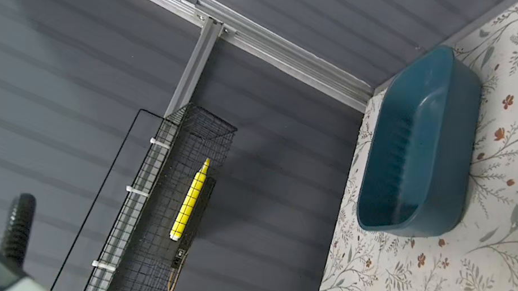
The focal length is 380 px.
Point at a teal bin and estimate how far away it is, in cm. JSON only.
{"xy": [414, 171], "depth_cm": 57.3}
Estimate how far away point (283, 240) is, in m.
0.775
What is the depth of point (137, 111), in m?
0.715
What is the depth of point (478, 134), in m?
0.482
